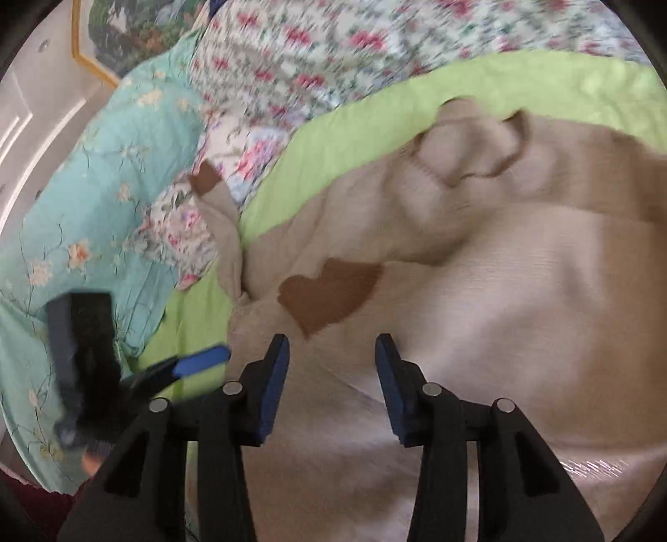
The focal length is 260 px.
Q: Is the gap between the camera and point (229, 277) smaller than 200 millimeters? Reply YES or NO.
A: NO
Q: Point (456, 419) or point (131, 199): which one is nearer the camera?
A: point (456, 419)
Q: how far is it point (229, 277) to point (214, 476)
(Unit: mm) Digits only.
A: 294
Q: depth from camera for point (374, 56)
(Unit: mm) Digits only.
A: 277
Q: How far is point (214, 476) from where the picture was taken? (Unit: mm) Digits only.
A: 42
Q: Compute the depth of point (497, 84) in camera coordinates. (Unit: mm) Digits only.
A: 178
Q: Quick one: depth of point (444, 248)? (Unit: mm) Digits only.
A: 155
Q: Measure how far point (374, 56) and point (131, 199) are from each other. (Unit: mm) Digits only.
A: 559
